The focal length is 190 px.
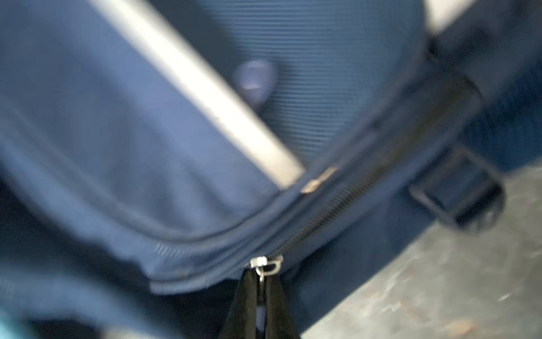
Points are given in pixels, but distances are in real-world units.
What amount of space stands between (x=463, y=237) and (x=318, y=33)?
180 mm

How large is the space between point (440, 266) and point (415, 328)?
0.164 feet

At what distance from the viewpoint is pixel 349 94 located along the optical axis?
6.6cm

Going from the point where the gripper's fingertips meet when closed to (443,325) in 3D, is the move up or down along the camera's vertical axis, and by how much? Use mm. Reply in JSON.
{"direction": "down", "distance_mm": 63}

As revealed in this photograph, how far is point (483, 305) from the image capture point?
0.14m

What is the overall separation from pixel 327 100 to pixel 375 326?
177 millimetres

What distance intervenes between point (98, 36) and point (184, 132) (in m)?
0.04

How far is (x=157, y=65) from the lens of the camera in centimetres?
6.5

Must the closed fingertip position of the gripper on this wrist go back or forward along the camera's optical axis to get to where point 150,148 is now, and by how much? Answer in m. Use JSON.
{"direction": "back", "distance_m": 0.027}

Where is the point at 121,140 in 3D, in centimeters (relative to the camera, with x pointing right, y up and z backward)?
(-4.9, 1.0, -6.7)

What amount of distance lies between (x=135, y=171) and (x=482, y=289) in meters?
0.24

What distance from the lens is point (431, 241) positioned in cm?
14.5

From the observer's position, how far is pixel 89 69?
68mm

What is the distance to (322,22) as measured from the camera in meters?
0.07

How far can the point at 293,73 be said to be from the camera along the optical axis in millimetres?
68

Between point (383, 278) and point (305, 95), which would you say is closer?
point (305, 95)

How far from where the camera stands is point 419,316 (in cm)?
14.8

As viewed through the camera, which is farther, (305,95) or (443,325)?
(443,325)

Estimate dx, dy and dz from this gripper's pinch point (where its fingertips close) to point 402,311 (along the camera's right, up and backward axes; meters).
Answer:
(0.112, -0.054, -0.054)

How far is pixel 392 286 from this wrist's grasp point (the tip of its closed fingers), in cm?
12.3

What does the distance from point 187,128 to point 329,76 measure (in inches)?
2.06

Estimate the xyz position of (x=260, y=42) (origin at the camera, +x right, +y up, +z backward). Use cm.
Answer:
(0.0, 4.3, -6.9)

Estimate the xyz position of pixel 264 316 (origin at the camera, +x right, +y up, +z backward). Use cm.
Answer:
(0.1, -5.4, -7.4)

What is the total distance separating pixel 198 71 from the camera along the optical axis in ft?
0.21
